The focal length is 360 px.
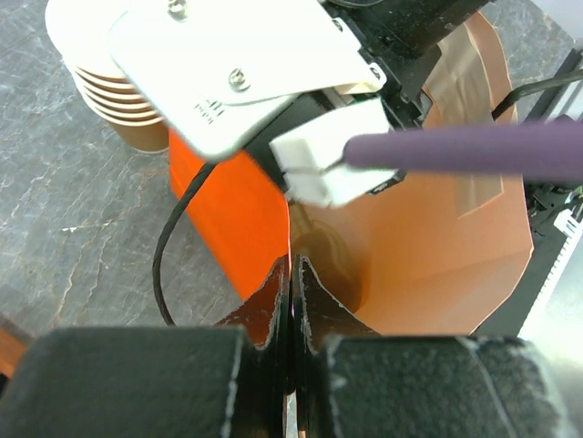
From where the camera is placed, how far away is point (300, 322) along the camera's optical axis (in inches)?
3.29

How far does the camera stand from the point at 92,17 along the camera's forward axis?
244 millimetres

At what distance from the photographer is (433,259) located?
0.240 meters

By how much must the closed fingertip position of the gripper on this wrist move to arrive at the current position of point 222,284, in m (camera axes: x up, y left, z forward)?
(-0.048, 0.076, 0.224)

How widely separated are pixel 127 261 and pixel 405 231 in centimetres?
27.1

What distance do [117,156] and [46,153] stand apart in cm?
6.8

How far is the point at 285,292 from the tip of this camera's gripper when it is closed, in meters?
0.045

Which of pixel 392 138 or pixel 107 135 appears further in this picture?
pixel 107 135

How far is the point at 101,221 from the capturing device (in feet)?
1.186

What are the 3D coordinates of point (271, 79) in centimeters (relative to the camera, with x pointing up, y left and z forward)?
(3.2, 0.6, 8.2)

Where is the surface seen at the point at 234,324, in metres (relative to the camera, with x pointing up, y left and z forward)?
(-0.023, 0.014, 0.080)

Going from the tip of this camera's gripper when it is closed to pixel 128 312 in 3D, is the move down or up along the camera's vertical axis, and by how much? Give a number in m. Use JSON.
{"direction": "down", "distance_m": 0.072}

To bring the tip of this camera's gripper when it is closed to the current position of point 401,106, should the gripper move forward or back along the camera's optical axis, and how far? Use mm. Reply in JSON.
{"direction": "back", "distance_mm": 18}

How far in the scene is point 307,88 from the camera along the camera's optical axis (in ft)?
0.272

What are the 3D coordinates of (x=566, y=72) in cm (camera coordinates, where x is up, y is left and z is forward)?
(23.9, -43.7, 57.3)

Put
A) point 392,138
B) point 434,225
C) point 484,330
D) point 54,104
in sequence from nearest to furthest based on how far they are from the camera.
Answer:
point 392,138 → point 434,225 → point 54,104 → point 484,330

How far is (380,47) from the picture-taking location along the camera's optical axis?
0.430 ft

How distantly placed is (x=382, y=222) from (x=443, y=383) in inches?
10.40

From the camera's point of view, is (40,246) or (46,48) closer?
(40,246)

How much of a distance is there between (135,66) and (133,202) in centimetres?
32.3

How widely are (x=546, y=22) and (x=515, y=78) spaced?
5.75 inches

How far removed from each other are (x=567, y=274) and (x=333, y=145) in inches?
21.55

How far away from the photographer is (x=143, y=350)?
0.033 meters

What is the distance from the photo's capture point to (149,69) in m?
0.080

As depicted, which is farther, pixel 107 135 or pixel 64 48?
pixel 107 135

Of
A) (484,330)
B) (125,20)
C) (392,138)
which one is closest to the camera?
(392,138)

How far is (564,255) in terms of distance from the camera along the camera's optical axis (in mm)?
478
